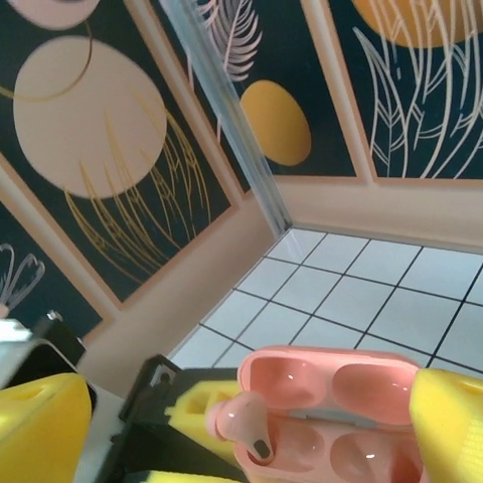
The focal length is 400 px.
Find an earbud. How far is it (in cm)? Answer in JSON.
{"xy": [246, 424], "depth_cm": 11.8}
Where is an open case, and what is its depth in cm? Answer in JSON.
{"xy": [325, 440], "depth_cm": 11.9}
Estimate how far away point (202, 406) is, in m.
0.16
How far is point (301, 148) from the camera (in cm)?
77.0
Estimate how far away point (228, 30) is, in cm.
69.5
